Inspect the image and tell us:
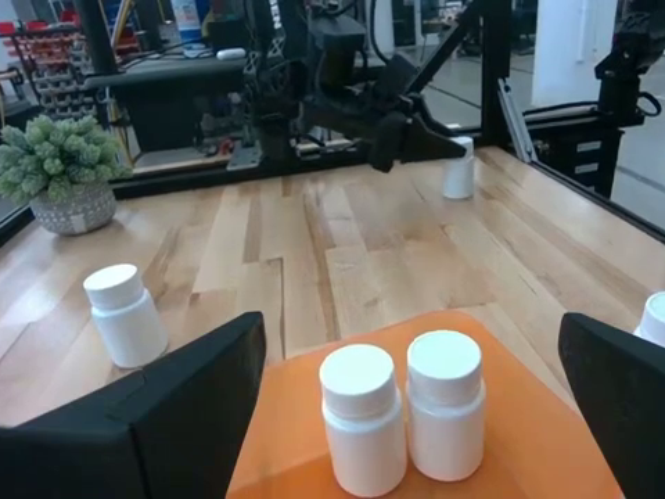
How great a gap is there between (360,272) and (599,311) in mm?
211

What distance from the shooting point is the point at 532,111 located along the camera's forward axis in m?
0.78

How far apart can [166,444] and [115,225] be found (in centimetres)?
62.4

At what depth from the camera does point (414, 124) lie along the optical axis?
490 mm

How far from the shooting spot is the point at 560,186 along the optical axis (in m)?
0.55

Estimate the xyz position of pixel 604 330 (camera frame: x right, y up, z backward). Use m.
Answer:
(0.056, -0.017, -0.087)

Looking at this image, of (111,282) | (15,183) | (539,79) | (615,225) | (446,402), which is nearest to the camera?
(446,402)

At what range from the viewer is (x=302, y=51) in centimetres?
52.7

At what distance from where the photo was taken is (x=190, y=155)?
814 millimetres

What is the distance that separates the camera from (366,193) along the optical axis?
0.61 meters

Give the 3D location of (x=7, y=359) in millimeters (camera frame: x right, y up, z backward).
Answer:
(-263, -90, -387)

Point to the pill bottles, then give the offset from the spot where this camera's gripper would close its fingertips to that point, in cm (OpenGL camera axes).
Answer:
[445,416], offset (3.4, -6.0, -10.2)

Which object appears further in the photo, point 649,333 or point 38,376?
point 38,376

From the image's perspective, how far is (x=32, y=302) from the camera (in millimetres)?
467

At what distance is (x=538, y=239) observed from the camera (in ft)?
1.47

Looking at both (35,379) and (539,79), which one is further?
(539,79)

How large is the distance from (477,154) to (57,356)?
0.60 metres

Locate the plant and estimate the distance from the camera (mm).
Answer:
(58, 157), 563 mm

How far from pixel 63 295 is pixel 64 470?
0.49 metres
